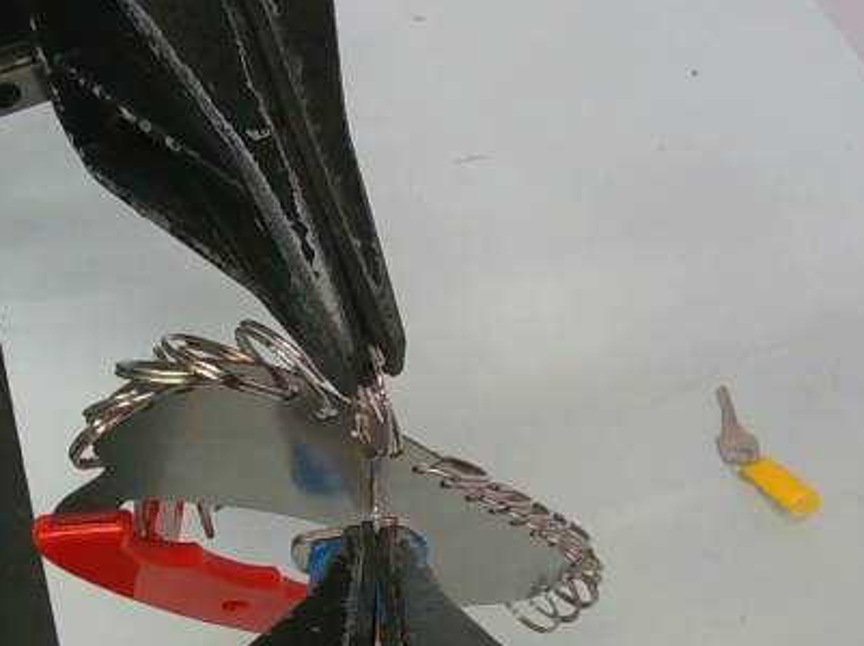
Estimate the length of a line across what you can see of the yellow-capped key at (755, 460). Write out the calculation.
Actual span: about 7.0 cm
Endpoints: (722, 421), (803, 516)
Span in the image = sqrt((803 - 722)^2 + (516 - 421)^2) = 125 px
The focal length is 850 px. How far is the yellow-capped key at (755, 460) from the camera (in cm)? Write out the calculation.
Depth = focal length * actual span / span in the image = 850 * 7.0 / 125 = 47.6 cm
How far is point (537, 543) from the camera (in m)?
0.19
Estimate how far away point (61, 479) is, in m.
0.41
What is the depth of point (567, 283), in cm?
52.4
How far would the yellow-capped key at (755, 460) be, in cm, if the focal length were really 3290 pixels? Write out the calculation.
Depth = focal length * actual span / span in the image = 3290 * 7.0 / 125 = 184.2 cm
